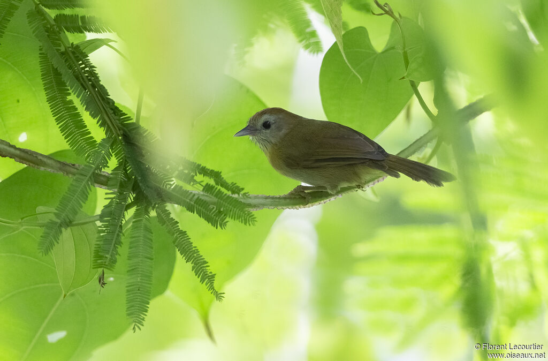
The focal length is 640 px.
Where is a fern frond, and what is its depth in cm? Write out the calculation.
Pixel: (77, 72)
Edge pixels: (31, 8), (120, 132)
Size in pixels = √((120 - 31)² + (132 - 8)²) = 153 px
True size ≈ 8.0 cm
Distance from the camera = focal length × true size / size in pixels = 640 × 8.0 / 153 = 33.5 cm
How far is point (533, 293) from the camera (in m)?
0.376
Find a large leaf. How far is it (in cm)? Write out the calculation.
Pixel: (237, 170)
Edge pixels: (204, 316), (242, 85)
Size in pixels = √((242 - 204)² + (316 - 85)²) = 234 px
True size ≈ 14.6 cm
Distance from the camera = focal length × true size / size in pixels = 640 × 14.6 / 234 = 39.9 cm
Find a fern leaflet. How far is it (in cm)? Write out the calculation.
Pixel: (139, 267)
Edge pixels: (134, 331), (142, 200)
Size in pixels = √((142 - 134)² + (331 - 200)²) = 131 px
True size ≈ 6.5 cm
Distance from the camera = focal length × true size / size in pixels = 640 × 6.5 / 131 = 31.8 cm
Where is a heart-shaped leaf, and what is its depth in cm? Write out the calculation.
Pixel: (365, 93)
Edge pixels: (349, 30), (377, 134)
Size in pixels = √((377 - 349)² + (134 - 30)²) = 108 px
True size ≈ 6.7 cm
Distance from the camera = focal length × true size / size in pixels = 640 × 6.7 / 108 = 39.7 cm
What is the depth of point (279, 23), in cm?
37.7
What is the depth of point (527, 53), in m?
0.324
